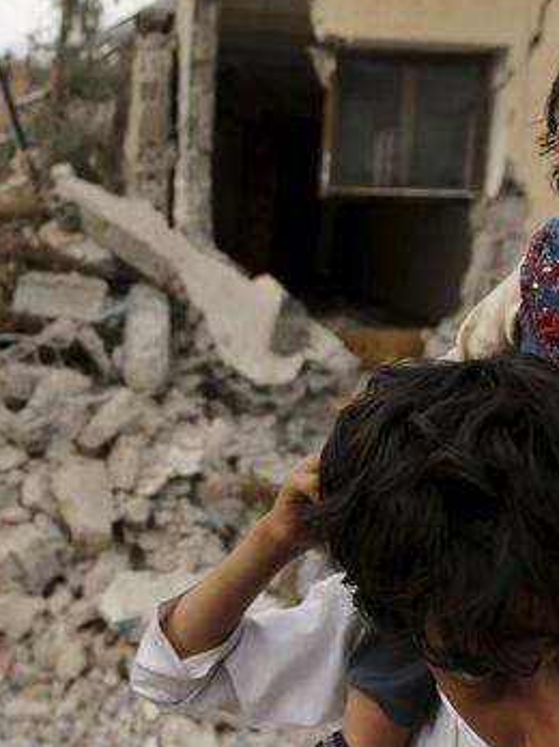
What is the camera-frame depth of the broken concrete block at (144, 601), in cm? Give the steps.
Edge pixels: (114, 630), (177, 571)
Real size across the line of sight ≈ 34.1 cm
Size in the image = √((177 - 114)² + (630 - 571)²) = 86 px
Focal length ≈ 770 px
Distance from the camera = focal length · real size / size in the image = 770 · 34.1 / 86 = 305.3 cm
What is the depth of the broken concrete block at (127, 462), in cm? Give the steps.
Edge pixels: (131, 432), (118, 491)
Real size across the line of sight ≈ 29.3 cm
Size in the image = √((131 - 118)² + (491 - 432)²) = 60 px
Distance from the camera = focal length · real size / size in the image = 770 · 29.3 / 60 = 376.0 cm
